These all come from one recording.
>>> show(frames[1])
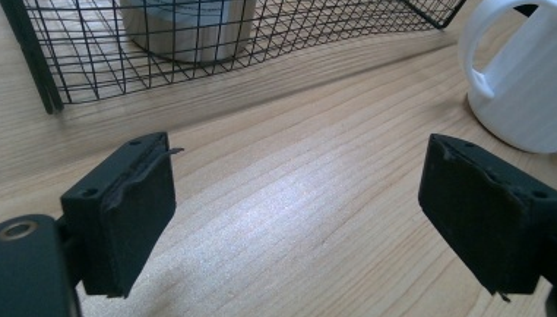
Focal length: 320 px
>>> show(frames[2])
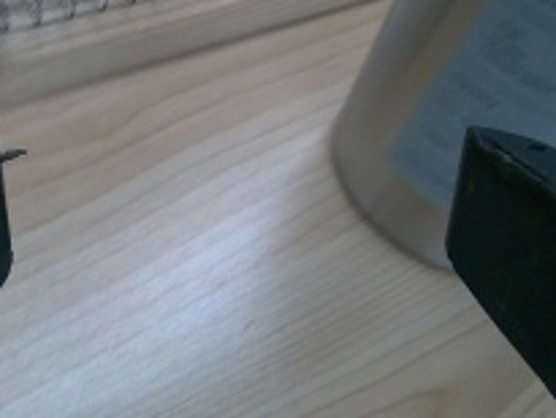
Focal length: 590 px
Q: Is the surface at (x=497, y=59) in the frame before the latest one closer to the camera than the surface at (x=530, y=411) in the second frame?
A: No.
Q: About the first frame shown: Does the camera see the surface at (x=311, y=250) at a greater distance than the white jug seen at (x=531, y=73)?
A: No.
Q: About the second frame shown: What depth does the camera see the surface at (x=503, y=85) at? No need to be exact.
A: Approx. 14 cm.
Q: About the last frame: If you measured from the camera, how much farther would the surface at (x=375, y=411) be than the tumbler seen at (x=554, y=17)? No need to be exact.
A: Approx. 4 cm.
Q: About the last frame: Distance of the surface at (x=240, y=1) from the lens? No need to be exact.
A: Approx. 25 cm.
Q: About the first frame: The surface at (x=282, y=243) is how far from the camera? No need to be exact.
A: Approx. 15 cm.
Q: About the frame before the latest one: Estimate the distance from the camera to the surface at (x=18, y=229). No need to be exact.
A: Approx. 6 cm.
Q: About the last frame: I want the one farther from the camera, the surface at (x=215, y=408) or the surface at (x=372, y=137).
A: The surface at (x=372, y=137).
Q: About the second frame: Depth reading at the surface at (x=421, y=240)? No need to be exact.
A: Approx. 19 cm.
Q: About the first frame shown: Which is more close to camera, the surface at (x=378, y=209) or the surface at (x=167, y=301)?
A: The surface at (x=167, y=301).
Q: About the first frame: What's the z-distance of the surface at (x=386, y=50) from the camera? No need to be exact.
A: Approx. 28 cm.
